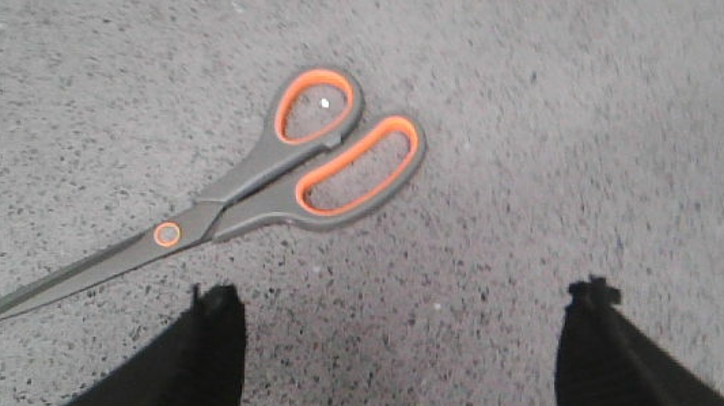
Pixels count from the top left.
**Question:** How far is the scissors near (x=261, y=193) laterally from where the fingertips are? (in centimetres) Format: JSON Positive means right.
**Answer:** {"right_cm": -6.2}

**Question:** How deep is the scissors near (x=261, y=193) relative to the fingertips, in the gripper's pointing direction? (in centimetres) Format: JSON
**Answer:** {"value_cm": 17.1}

